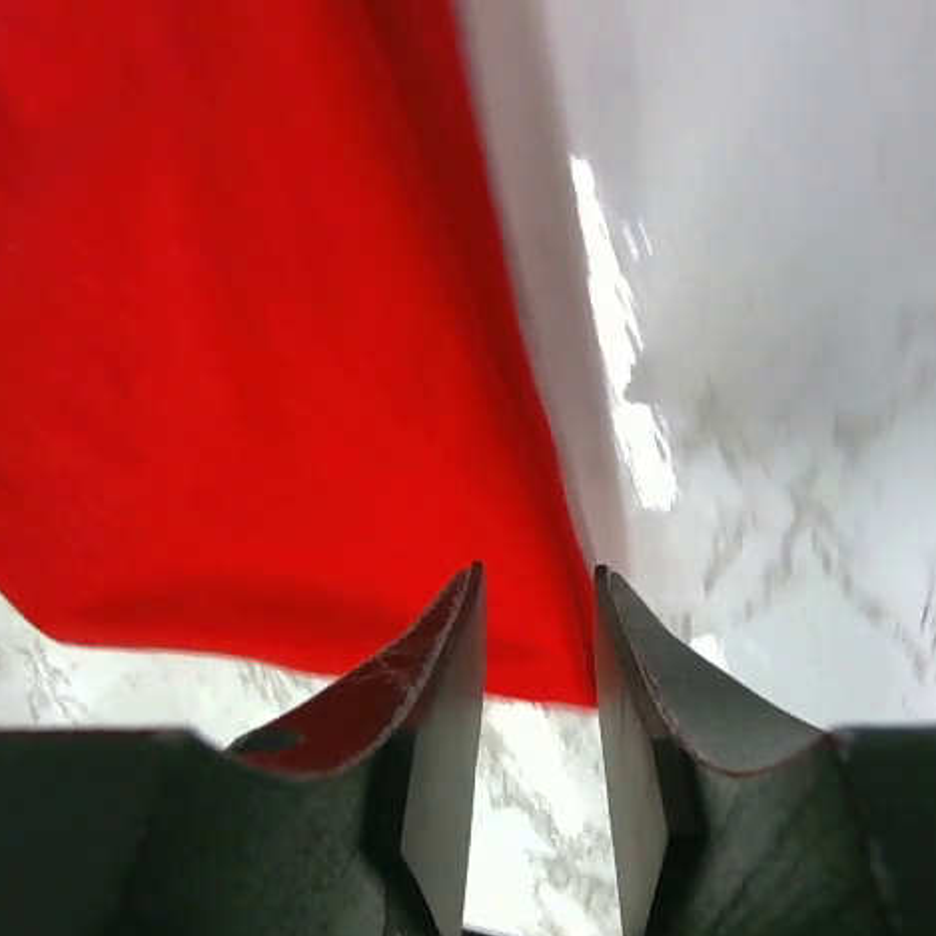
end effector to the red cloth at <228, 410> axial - 7 centimetres.
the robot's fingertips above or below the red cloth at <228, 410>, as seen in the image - Below.
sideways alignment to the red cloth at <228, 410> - 8 centimetres left.
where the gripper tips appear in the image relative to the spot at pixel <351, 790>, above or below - Above.
